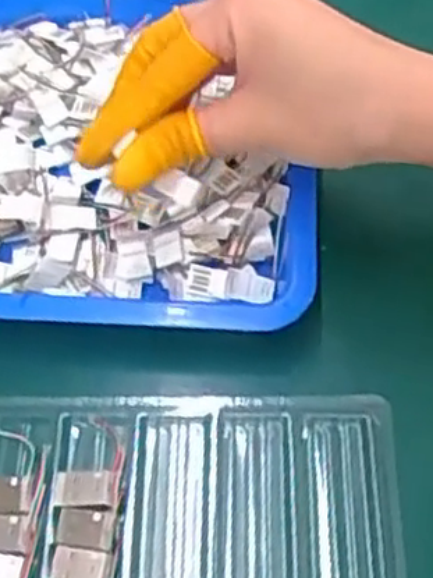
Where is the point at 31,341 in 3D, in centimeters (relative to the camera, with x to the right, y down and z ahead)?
(-7.3, 2.0, 37.1)

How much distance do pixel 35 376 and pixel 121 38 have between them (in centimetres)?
15.8

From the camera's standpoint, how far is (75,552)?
324mm

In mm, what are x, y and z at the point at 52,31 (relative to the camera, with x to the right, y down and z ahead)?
(-77, -121, 421)

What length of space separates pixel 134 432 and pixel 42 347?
0.056 meters

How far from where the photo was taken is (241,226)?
0.366 meters

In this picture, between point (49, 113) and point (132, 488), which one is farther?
point (49, 113)

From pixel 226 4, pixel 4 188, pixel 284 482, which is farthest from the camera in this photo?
pixel 4 188

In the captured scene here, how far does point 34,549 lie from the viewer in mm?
325

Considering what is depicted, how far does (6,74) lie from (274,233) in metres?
0.144

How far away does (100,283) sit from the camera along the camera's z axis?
0.368m

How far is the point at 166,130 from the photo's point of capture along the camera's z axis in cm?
32.5

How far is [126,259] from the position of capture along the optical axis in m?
0.372

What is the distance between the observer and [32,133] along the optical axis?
401mm

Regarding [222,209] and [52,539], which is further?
[222,209]

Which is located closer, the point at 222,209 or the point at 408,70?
the point at 408,70

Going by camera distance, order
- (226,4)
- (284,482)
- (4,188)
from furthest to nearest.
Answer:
(4,188), (284,482), (226,4)

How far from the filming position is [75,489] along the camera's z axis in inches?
13.17

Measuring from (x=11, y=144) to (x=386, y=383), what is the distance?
18.6cm

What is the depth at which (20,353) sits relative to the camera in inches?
14.53

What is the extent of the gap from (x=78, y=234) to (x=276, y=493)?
0.126 metres

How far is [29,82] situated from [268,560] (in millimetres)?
220

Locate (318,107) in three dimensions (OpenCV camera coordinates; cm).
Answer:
(3.5, -6.2, 31.0)
